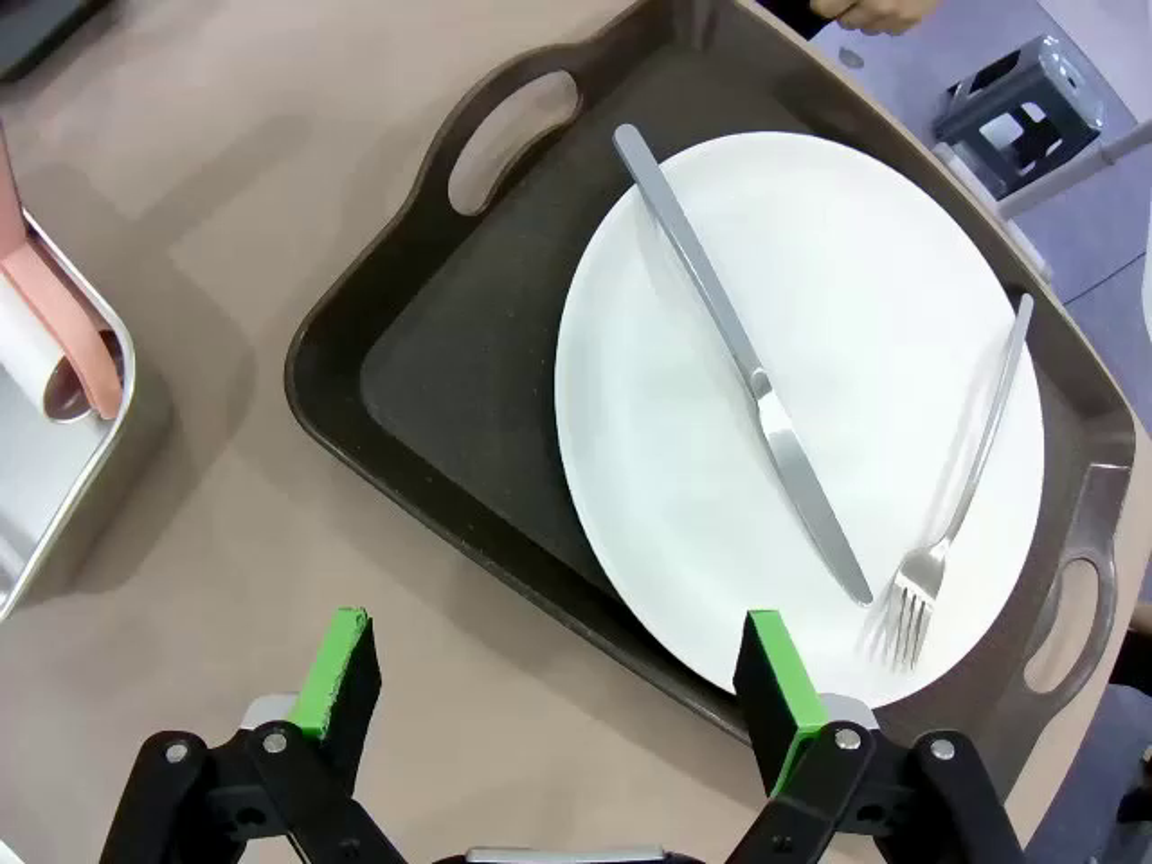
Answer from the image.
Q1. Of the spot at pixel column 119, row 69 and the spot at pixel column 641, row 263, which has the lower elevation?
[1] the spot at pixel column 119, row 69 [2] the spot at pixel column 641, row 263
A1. [1]

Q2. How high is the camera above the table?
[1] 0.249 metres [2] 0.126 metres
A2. [1]

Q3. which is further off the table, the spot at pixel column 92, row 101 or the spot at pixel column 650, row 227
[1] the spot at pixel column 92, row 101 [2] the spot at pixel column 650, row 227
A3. [2]

